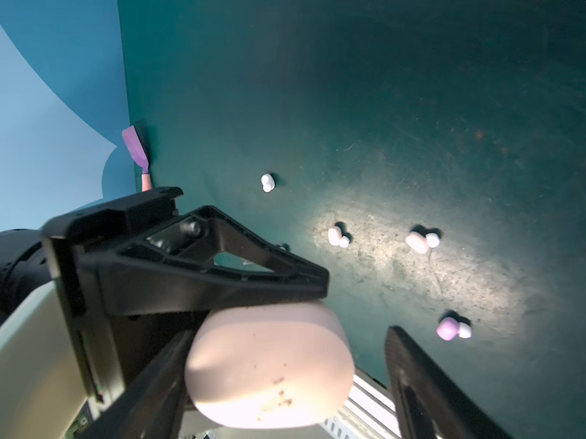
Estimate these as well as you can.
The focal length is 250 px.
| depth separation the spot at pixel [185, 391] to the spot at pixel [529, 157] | 11 cm |
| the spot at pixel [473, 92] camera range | 20 cm |
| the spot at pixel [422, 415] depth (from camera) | 7 cm |
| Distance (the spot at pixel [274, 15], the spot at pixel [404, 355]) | 33 cm |
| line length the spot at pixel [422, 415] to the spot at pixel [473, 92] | 22 cm |
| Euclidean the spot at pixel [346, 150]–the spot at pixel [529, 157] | 14 cm |
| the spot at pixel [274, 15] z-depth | 27 cm |
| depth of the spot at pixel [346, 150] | 27 cm |
